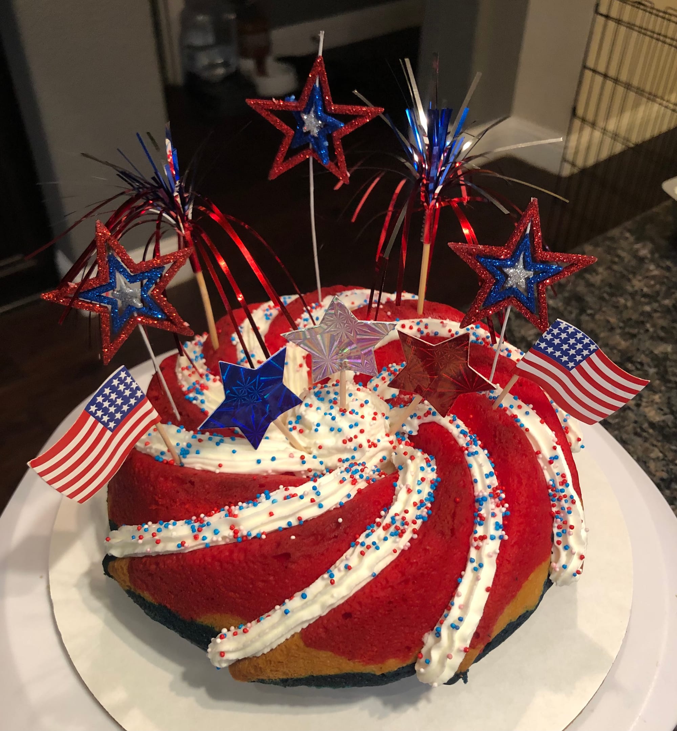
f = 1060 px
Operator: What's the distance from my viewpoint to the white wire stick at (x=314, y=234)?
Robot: About 58.2 centimeters.
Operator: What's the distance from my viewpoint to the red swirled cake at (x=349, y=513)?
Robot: About 53.1 centimeters.
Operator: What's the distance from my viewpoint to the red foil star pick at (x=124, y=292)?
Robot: About 50.6 centimeters.
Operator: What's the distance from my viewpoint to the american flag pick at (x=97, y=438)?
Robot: About 52.0 centimeters.
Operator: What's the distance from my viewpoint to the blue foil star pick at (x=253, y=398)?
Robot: About 51.5 centimeters.
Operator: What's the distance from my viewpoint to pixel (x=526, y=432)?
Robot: About 56.8 centimeters.
